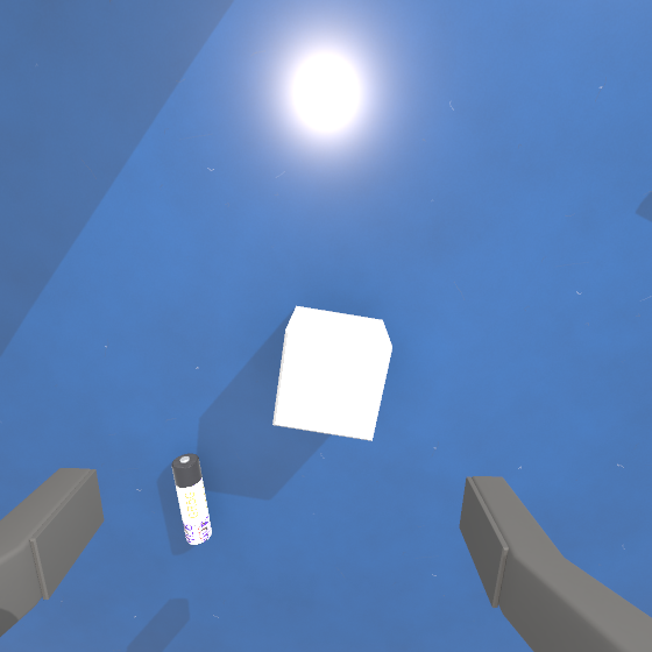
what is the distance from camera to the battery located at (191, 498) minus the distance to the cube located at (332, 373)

56 mm

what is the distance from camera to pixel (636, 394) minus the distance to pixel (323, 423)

37 mm

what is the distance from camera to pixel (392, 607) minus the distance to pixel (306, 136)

74 mm

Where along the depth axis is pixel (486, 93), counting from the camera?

174 mm

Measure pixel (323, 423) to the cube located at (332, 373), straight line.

23 mm

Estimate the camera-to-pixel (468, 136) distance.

179 mm

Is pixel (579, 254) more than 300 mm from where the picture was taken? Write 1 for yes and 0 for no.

0

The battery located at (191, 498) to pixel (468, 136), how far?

227 mm

